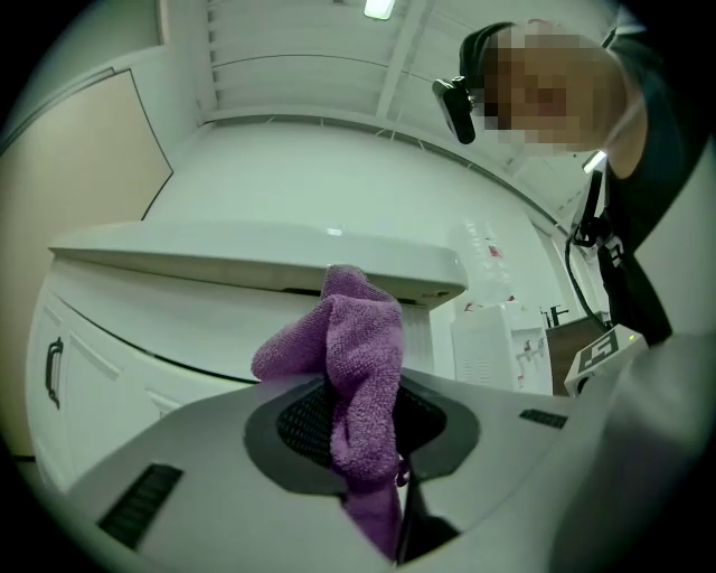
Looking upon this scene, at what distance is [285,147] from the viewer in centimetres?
108.1

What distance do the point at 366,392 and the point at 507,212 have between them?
239.9 cm

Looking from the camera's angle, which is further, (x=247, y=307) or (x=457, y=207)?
(x=457, y=207)

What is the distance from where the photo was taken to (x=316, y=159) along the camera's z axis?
1064mm

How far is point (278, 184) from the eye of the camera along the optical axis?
2.913 ft

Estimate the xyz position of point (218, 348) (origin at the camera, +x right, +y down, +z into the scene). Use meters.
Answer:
(-0.138, 0.062, 0.134)

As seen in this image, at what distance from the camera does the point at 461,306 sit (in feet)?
2.359

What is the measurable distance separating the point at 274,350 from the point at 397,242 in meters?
0.142

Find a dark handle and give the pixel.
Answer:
(54, 370)

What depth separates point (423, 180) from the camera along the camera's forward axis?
1233 mm

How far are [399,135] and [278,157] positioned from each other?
134.8cm

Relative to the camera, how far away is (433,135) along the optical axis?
53.87 inches

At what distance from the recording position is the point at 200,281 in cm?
15.4

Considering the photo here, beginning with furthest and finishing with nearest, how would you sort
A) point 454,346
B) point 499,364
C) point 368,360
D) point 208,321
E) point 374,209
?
1. point 374,209
2. point 454,346
3. point 499,364
4. point 208,321
5. point 368,360

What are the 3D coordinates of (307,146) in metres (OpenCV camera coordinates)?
(-0.424, -1.162, 1.131)

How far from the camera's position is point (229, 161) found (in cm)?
91.5

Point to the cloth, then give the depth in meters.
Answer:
[360,359], 0.078 meters

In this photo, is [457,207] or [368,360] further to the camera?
[457,207]

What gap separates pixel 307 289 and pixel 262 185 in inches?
42.35
